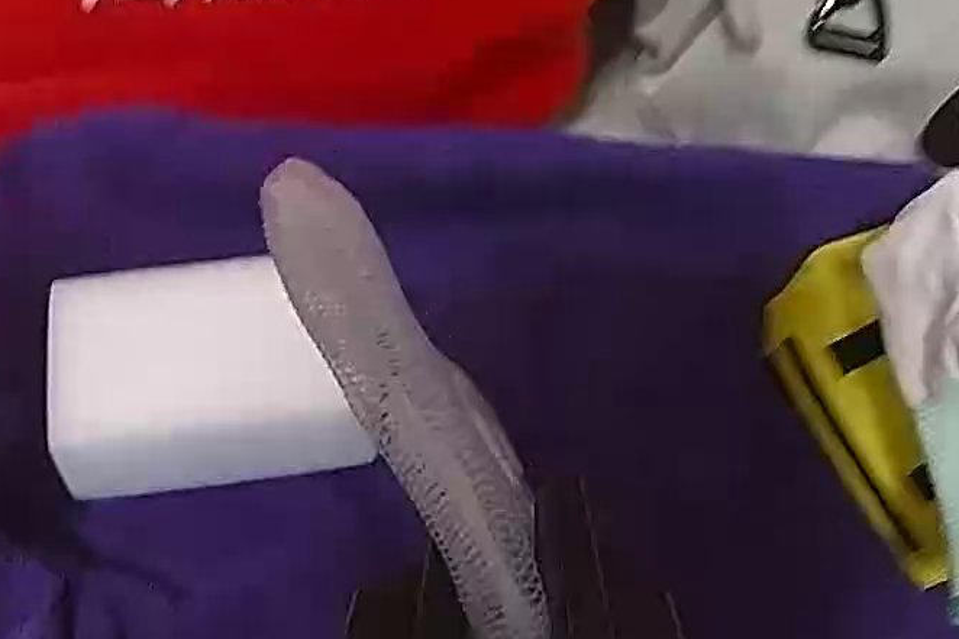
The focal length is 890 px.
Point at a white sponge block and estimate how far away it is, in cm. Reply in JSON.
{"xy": [176, 373], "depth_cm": 19.8}
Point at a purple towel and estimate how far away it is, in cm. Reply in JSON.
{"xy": [594, 281], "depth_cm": 28.2}
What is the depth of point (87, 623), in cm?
17.5
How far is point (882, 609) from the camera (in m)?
0.230
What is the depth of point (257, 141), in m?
0.251
